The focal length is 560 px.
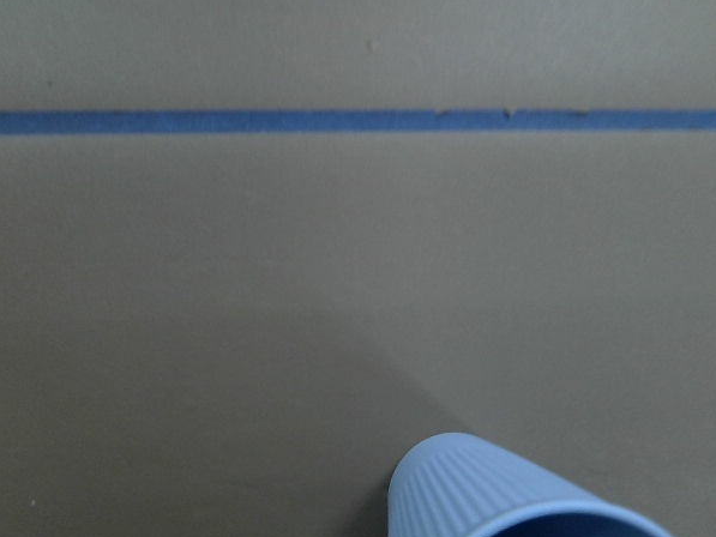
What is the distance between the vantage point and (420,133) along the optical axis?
0.243 meters

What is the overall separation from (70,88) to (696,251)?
281 millimetres

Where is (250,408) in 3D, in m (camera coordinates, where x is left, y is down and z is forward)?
(0.045, 0.058, 0.232)

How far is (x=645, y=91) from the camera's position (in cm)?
25.2

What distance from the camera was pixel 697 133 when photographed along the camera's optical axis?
254 mm

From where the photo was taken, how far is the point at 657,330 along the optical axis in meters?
0.249

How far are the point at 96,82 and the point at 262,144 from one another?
0.072 meters

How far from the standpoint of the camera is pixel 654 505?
24.5 centimetres

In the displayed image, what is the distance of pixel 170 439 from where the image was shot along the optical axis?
22.9 cm

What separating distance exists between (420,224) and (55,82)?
162 millimetres

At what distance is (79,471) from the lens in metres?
0.226

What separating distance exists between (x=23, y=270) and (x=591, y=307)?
241mm

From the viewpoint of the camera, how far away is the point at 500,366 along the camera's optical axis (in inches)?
9.52

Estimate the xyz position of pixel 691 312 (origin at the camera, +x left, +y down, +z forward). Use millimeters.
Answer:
(-151, 20, 250)

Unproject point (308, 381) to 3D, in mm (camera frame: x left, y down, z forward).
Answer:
(21, 48, 235)

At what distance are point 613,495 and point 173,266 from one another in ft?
0.706

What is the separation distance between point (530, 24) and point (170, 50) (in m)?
0.157

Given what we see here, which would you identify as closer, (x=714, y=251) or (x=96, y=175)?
(x=96, y=175)

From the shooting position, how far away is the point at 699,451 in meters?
0.248

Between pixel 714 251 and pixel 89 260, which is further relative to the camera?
pixel 714 251
